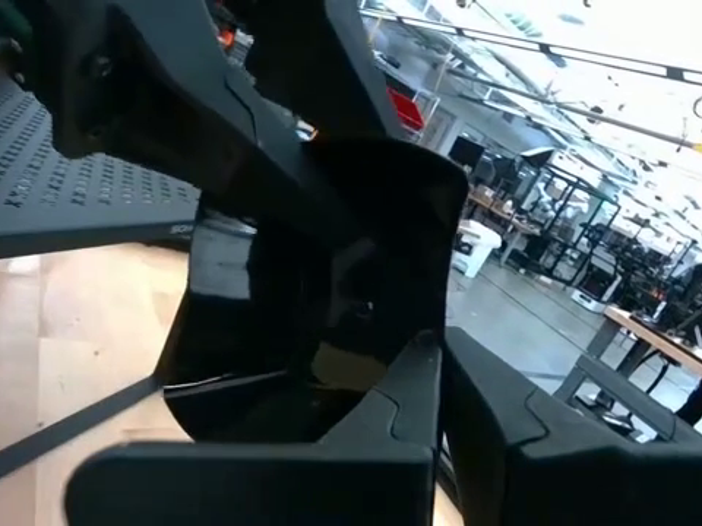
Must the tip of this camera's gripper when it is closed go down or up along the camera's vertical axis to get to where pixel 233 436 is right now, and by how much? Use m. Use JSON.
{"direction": "down", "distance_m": 0.032}

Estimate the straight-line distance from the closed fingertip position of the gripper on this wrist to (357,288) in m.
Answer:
0.031

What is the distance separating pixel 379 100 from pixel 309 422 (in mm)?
98

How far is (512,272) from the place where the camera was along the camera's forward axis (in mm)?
5071

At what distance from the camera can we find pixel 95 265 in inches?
19.72

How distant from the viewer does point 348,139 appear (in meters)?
0.121

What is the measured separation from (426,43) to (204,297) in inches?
216.56

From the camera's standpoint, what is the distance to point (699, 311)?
2385 millimetres

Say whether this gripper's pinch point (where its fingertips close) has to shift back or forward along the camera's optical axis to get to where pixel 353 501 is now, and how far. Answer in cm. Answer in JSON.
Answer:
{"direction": "back", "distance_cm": 7.2}

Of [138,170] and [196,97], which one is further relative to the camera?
[138,170]

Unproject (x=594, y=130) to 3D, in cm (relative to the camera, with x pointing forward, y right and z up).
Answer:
(469.0, 252.9, 137.4)

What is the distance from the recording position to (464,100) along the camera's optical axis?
500.3cm

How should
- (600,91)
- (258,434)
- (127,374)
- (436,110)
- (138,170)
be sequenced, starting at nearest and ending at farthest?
(258,434)
(138,170)
(127,374)
(600,91)
(436,110)

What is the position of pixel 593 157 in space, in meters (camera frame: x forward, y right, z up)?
(4.763, 2.551, 1.117)

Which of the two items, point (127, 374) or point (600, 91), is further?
point (600, 91)

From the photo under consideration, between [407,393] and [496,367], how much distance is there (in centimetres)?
1.9

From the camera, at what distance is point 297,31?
0.143 meters

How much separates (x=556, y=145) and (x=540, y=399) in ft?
17.795

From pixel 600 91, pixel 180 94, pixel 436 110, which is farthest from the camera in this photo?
pixel 436 110

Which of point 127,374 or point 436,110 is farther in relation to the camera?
point 436,110

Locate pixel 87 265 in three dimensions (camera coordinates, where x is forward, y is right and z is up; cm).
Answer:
(49.4, -26.5, -0.2)

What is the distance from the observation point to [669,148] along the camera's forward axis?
4.220 metres

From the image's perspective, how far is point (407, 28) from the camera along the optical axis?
502.0cm

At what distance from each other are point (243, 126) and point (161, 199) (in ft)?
0.676

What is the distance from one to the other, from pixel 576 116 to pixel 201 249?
5384 millimetres

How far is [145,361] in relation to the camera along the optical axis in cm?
39.9

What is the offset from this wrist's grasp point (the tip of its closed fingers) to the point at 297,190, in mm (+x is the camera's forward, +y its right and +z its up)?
(8, -32, 37)
